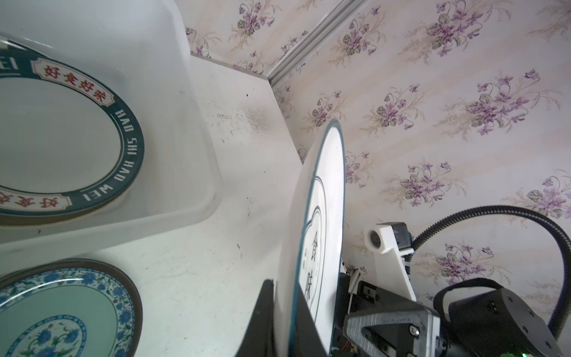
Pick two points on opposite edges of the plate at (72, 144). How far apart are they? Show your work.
Actual span ≈ 18.0 cm
Edge pixels: (72, 66), (72, 213)
Span in pixels = 213 - 66 = 147 px
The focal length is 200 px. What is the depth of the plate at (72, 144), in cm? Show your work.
Depth = focal length × actual span / span in pixels = 200 × 18.0 / 147 = 24.5 cm
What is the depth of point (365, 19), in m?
0.59
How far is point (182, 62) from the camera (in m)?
0.26
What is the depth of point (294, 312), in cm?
6.9
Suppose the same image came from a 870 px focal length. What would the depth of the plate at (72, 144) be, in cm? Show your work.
Depth = focal length × actual span / span in pixels = 870 × 18.0 / 147 = 106.5 cm
